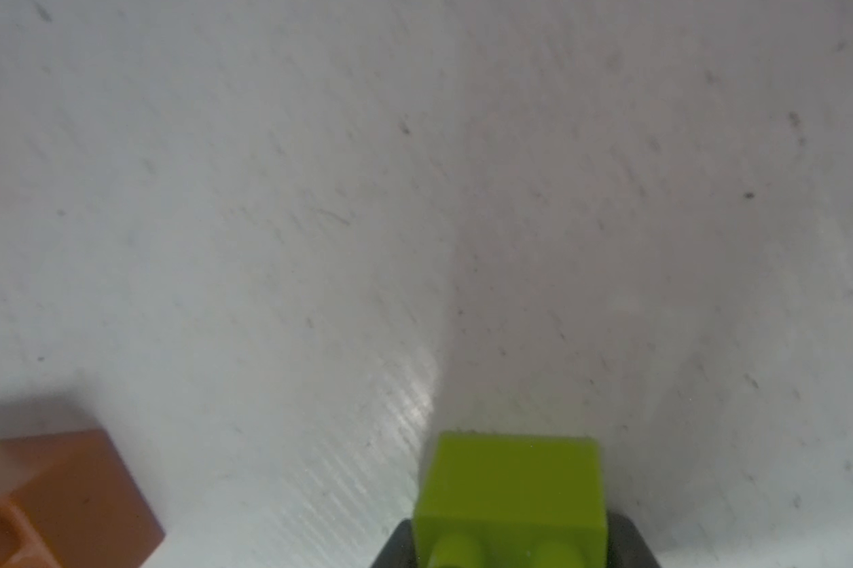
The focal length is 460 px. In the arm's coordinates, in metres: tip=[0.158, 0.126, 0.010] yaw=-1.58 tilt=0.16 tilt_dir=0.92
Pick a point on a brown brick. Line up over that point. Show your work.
Brown brick: at (34, 528)
Where the gripper would land: (499, 534)
Offset right in the image: about -0.085 m
Offset up in the image: about 0.009 m
Image right, in the arm's axes = (cos(yaw), sin(yaw)) = (cos(-1.58), sin(-1.58)) = (-0.009, -1.000)
Image up, in the arm's axes = (-sin(yaw), cos(yaw)) = (1.000, -0.009)
Move = offset right * image right + offset up * image up = -0.085 * (-0.009, -1.000) + 0.009 * (1.000, -0.009) = (0.010, 0.085) m
Goal = tip + move = (0.158, 0.126) + (0.010, 0.085) = (0.168, 0.211) m
Length of the move = sqrt(0.010^2 + 0.085^2) = 0.086 m
Already lined up (within 0.02 m)? 0.086 >= 0.02, so no
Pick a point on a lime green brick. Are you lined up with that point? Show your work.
Lime green brick: at (507, 485)
Where the gripper would land: (499, 534)
Offset right in the image: about 0.001 m
Offset up in the image: about 0.023 m
Image right, in the arm's axes = (cos(yaw), sin(yaw)) = (cos(-1.58), sin(-1.58)) = (-0.009, -1.000)
Image up, in the arm's axes = (-sin(yaw), cos(yaw)) = (1.000, -0.009)
Move = offset right * image right + offset up * image up = 0.001 * (-0.009, -1.000) + 0.023 * (1.000, -0.009) = (0.023, -0.001) m
Goal = tip + move = (0.158, 0.126) + (0.023, -0.001) = (0.181, 0.125) m
Length of the move = sqrt(0.023^2 + (-0.001)^2) = 0.023 m
Lined up (within 0.02 m)? 0.023 >= 0.02, so no
